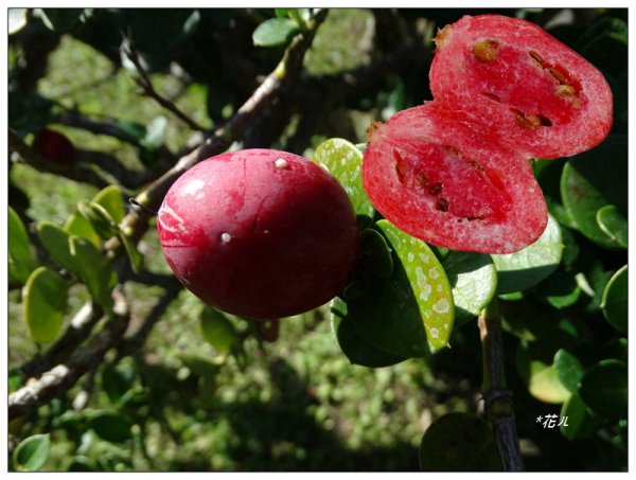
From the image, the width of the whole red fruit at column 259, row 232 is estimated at 3.2 centimetres.
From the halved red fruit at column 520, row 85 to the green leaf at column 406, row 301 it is 5.6 centimetres.
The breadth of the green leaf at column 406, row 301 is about 2.3 centimetres.
